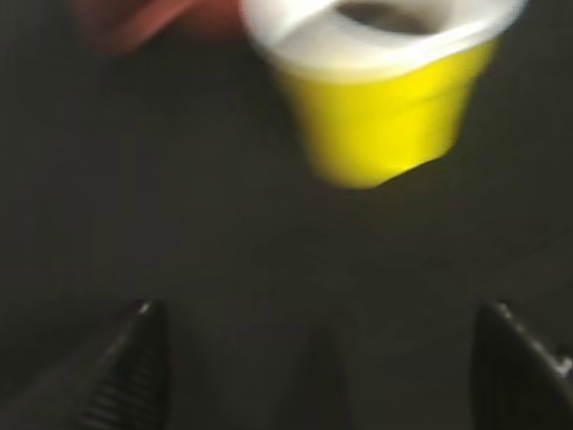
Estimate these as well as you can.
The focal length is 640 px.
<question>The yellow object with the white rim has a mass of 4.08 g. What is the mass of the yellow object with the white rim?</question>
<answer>4.08 g</answer>
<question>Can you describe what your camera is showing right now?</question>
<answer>I see a blurry view of a dark surface with a yellow, cup-like object with a white rim near the top. Part of something red shows at the top left. The dark tips of my gripper are visible in the two bottom corners.</answer>
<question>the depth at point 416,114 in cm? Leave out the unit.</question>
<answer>21.6</answer>
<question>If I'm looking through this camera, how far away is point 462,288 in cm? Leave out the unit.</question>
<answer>21.3</answer>
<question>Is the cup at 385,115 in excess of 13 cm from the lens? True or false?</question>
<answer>true</answer>
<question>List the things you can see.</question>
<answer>A yellow and white cup, something red, gripper fingers, a dark surface</answer>
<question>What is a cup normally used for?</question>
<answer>A cup is normally used for holding drinks.</answer>
